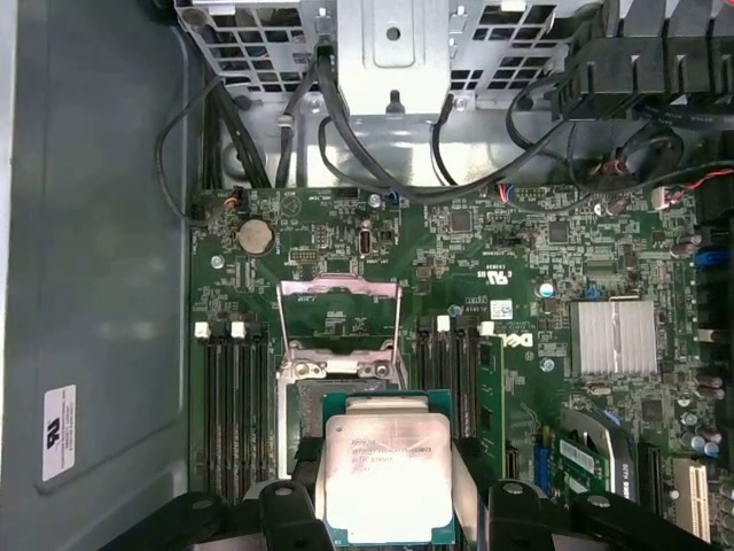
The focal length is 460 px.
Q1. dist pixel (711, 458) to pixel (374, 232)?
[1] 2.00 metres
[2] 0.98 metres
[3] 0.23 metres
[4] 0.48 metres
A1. [3]

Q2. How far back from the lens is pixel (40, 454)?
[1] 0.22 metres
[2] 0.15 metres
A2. [2]

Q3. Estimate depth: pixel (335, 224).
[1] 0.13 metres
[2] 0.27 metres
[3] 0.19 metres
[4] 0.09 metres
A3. [2]

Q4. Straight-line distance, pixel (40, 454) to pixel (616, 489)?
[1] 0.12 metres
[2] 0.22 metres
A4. [2]

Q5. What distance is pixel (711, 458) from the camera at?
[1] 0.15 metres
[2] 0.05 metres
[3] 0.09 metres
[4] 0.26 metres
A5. [4]

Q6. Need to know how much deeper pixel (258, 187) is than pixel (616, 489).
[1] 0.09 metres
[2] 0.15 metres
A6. [1]

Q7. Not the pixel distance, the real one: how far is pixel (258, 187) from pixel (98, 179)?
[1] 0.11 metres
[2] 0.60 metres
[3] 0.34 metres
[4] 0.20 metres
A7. [1]

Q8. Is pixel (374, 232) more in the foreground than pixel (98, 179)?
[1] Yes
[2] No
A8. [2]

